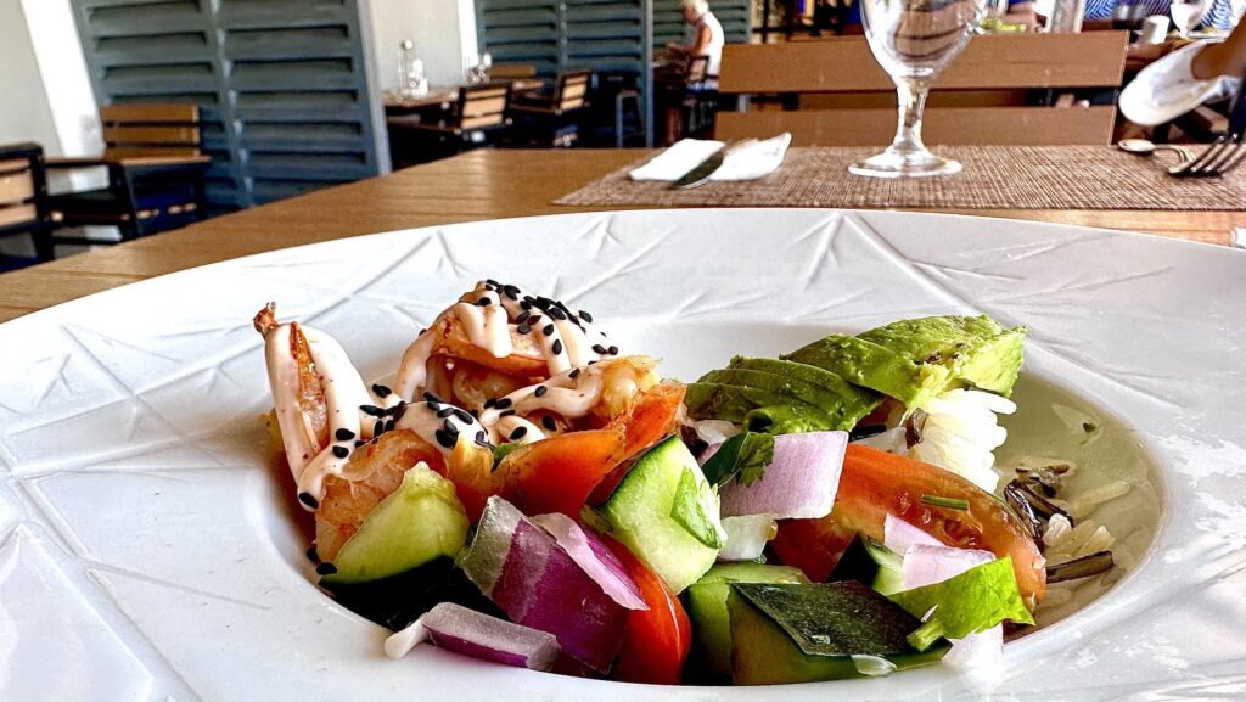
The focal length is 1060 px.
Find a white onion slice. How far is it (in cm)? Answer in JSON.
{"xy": [792, 479], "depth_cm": 19.8}
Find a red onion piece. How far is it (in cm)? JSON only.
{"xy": [543, 585], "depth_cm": 17.0}
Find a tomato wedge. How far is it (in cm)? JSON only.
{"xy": [903, 501], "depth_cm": 20.4}
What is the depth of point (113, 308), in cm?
29.6
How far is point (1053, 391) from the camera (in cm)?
26.4
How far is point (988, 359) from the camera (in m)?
0.26
